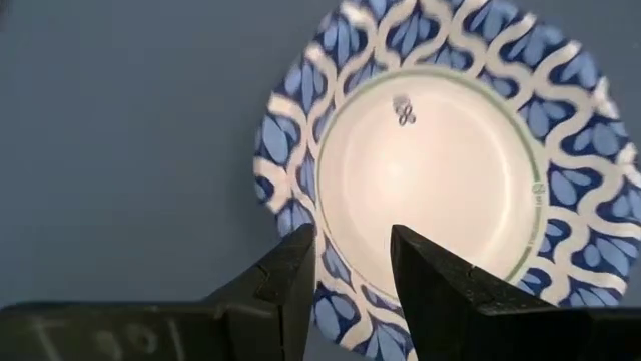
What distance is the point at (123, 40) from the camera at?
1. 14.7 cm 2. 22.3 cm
1. 14.7 cm
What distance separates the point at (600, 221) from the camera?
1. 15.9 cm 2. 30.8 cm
1. 15.9 cm
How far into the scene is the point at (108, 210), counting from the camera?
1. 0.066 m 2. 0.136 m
2. 0.136 m
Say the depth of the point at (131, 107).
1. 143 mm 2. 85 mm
1. 143 mm
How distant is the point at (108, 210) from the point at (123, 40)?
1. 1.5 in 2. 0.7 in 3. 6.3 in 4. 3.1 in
4. 3.1 in
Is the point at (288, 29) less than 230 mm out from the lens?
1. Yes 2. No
1. Yes
